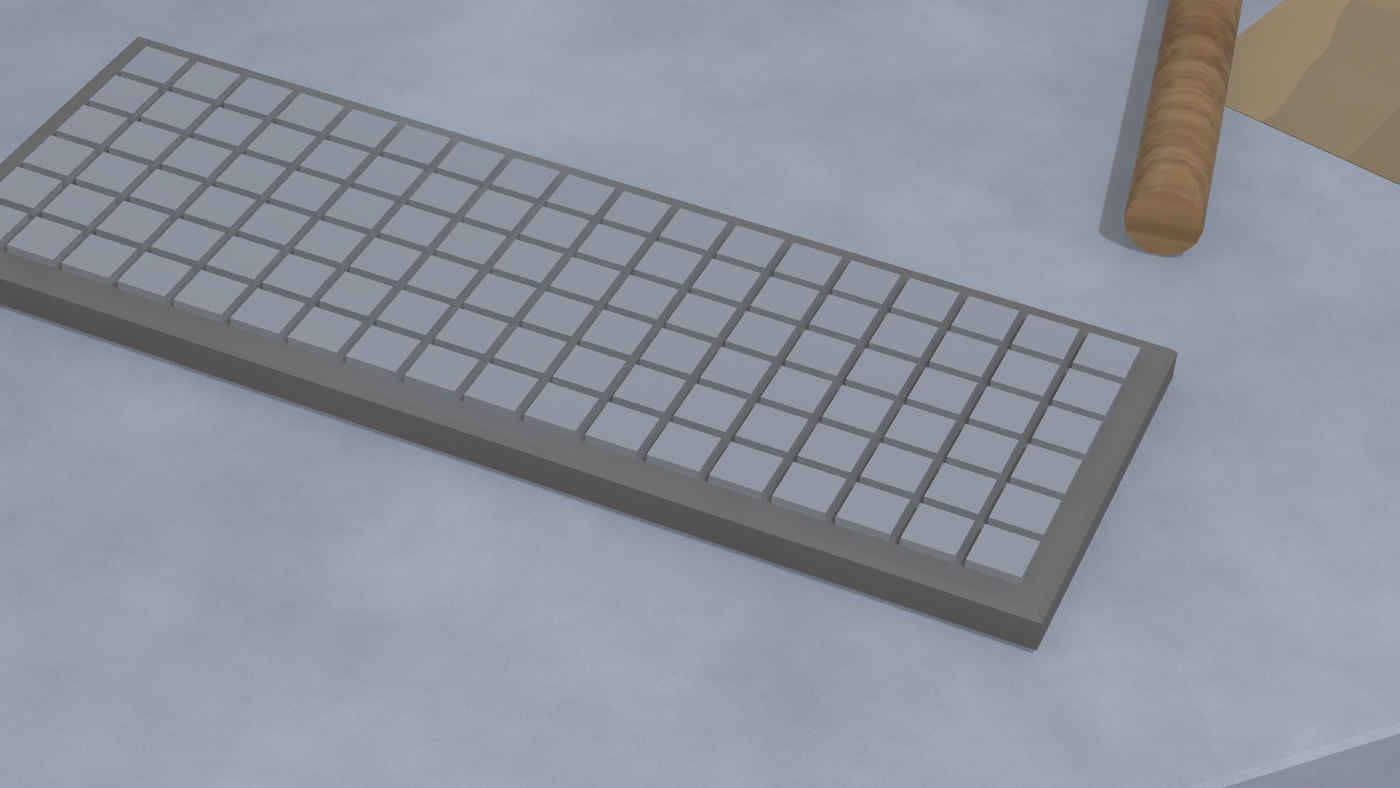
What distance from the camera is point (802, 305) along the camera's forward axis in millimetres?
912

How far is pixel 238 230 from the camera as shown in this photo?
0.929 meters

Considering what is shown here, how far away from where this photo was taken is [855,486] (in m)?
0.851

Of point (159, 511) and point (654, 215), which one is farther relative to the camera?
point (654, 215)

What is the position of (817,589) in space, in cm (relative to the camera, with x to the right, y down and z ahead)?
(3.2, 5.4, 84.3)

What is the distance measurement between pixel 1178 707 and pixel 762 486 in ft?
0.423

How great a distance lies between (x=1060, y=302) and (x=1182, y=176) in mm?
58

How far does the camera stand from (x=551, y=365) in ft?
2.905

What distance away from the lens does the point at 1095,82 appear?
1045 millimetres

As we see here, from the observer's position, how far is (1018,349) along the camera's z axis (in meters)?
0.905

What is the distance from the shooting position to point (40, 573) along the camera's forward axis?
829 millimetres

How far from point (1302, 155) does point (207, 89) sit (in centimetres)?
36.1

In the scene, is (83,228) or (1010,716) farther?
(83,228)

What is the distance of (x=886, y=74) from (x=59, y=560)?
35.1 cm

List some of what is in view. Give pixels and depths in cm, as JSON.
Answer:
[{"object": "keyboard", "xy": [583, 334], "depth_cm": 90.0}]

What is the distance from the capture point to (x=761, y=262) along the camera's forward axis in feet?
3.043

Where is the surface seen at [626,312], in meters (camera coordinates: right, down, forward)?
(-0.022, -0.024, 0.906)
